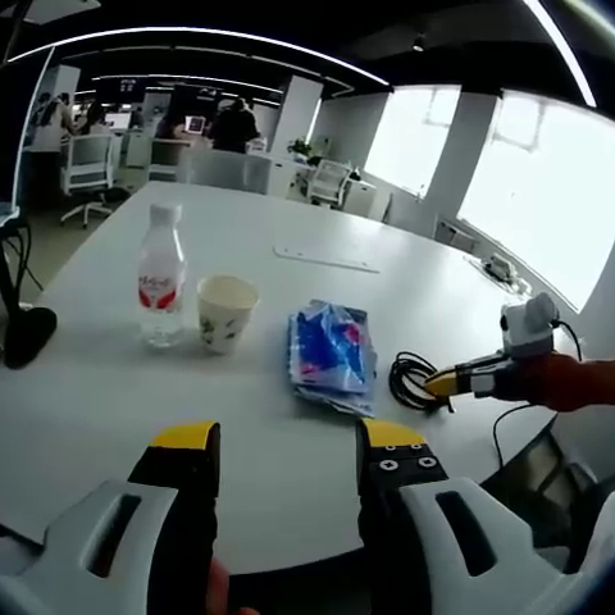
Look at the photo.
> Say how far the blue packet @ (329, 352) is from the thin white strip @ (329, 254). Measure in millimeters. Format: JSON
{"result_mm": 436}
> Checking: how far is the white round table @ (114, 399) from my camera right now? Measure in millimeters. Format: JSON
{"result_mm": 229}
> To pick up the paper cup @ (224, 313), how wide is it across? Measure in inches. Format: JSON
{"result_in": 2.4}
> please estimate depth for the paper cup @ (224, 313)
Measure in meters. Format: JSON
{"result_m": 0.286}
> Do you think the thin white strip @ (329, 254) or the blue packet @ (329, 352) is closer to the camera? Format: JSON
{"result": "blue packet"}
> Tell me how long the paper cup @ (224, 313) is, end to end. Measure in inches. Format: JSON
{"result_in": 3.6}
